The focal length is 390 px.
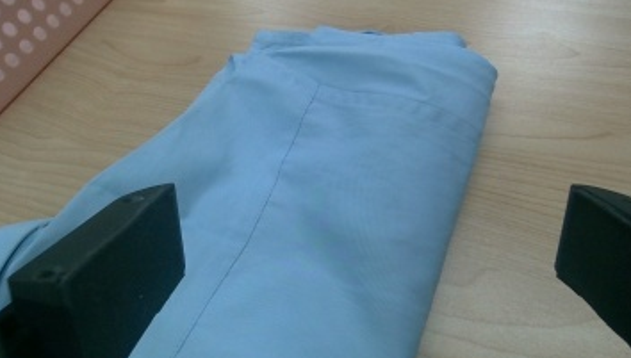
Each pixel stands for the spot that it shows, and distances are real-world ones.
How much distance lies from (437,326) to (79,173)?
0.770ft

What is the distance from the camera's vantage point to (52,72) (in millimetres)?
318

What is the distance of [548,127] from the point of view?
0.215 metres

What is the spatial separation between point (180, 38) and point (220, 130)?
14.5 cm

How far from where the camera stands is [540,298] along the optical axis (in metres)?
0.171

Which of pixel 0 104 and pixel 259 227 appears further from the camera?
pixel 0 104

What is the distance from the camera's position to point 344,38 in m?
0.234

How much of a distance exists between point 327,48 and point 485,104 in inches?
3.70

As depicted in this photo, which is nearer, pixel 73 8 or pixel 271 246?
pixel 271 246

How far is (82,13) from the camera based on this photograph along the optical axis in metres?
0.334

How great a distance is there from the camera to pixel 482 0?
276mm

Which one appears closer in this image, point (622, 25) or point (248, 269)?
point (248, 269)

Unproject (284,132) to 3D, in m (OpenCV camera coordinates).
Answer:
(-0.017, -0.025, 0.213)

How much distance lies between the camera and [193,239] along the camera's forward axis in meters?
0.190

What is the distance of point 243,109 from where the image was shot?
8.61 inches

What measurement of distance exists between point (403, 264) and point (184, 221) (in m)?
0.108

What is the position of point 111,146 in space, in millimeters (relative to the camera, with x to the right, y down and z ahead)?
(-136, -22, 265)

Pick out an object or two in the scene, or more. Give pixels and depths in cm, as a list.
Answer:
- shirt (316, 225): 18.5 cm
